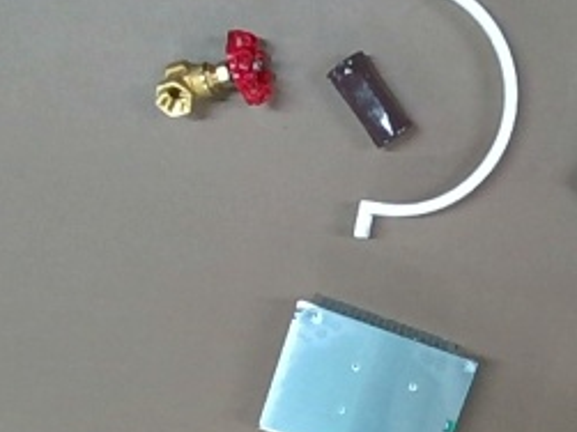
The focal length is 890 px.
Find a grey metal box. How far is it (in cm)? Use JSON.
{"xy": [368, 391], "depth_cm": 61.6}
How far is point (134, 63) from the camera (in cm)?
63.2
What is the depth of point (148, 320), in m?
0.66
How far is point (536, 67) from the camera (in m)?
0.60
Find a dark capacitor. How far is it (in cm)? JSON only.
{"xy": [373, 102], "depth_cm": 59.7}
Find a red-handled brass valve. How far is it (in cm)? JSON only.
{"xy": [214, 81], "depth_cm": 60.2}
